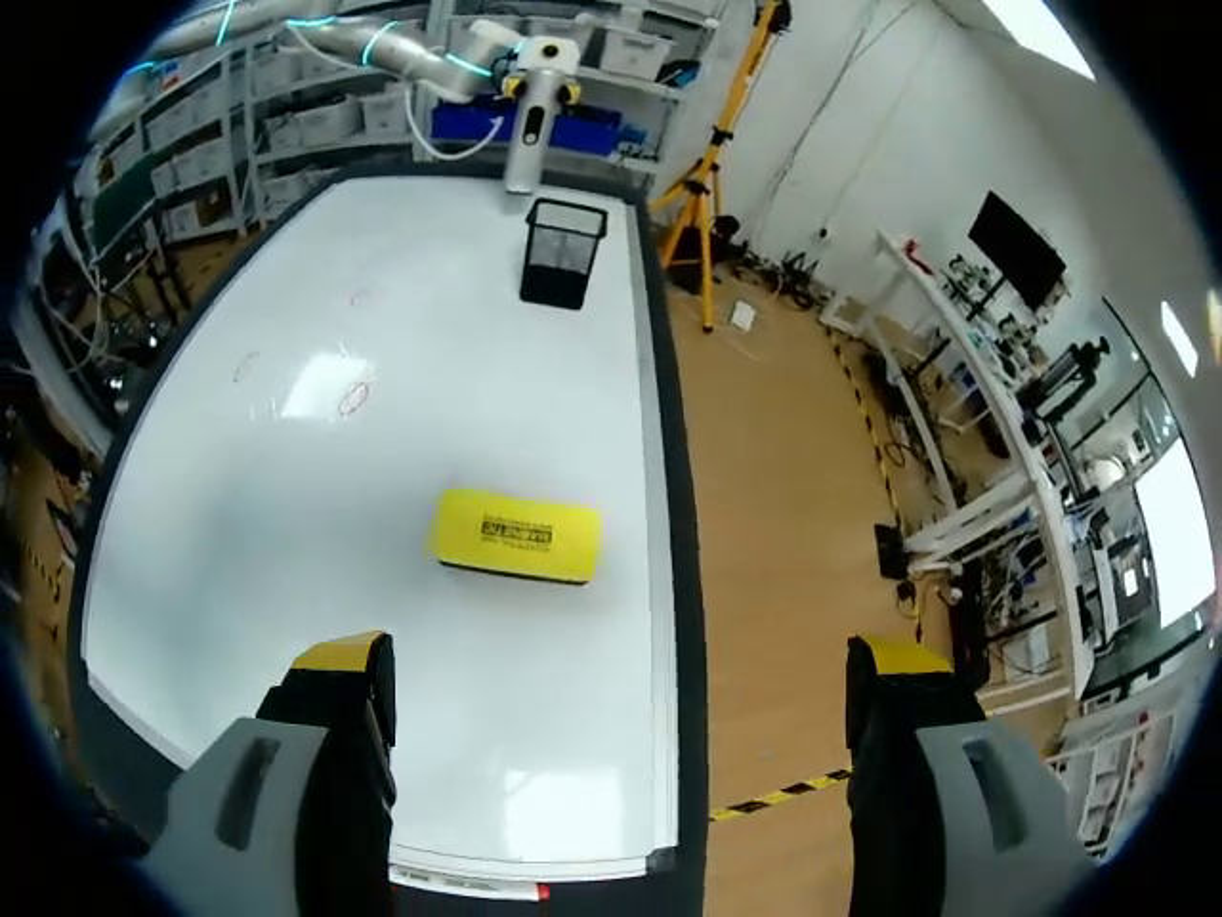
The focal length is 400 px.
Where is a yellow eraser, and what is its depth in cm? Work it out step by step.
Location: (489, 533)
Edge pixels: (436, 524), (599, 549)
Apparent size = √((599 − 436)² + (549 − 524)²) = 165 px
True size ≈ 10.8 cm
Depth = focal length × true size / apparent size = 400 × 10.8 / 165 = 26.2 cm
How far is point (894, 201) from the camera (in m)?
1.846
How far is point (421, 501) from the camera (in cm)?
26.6
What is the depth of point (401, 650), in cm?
21.1
